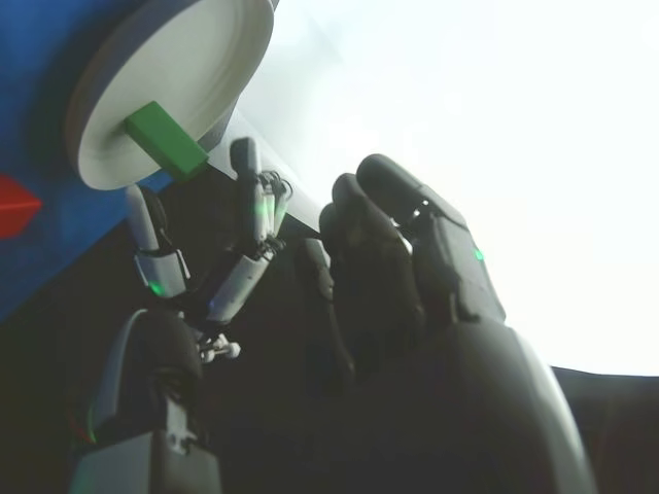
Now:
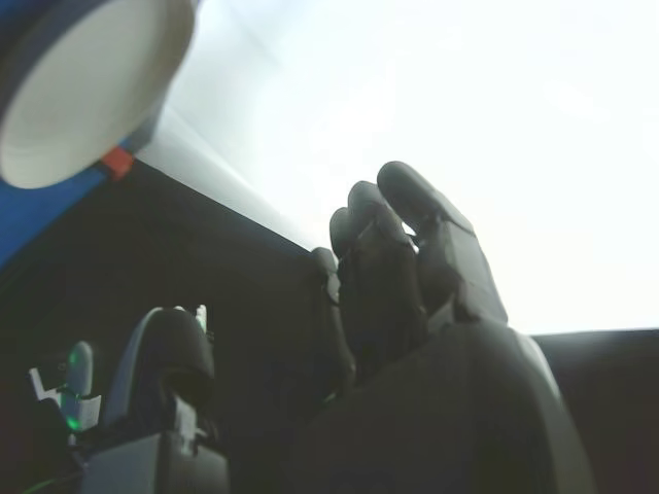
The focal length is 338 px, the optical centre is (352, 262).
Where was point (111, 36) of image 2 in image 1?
[190, 38]
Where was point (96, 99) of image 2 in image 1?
[171, 101]
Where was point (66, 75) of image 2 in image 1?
[145, 77]
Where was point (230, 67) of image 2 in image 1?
[298, 69]
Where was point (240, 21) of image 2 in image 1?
[313, 21]
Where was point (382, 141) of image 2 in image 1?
[451, 147]
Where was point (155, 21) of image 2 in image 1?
[233, 22]
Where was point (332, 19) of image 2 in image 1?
[409, 17]
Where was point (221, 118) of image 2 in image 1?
[286, 121]
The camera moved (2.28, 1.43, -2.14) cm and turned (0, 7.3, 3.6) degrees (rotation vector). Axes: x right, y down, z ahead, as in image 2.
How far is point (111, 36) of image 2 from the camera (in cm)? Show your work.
Same point in image 1: (190, 38)
Lens distortion: small
With the camera's turn undone = (190, 38) rotated by (0, -7.3, -3.6) degrees = (118, 34)
Shift in x = 118 - 111 = 7 px, too small to triangulate
Depth ≈ 27.2 cm
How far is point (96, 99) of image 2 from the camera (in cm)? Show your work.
Same point in image 1: (171, 101)
Lens distortion: small
With the camera's turn undone = (171, 101) rotated by (0, -7.3, -3.6) degrees = (100, 101)
Shift in x = 100 - 96 = 4 px, too small to triangulate
Depth ≈ 31.5 cm
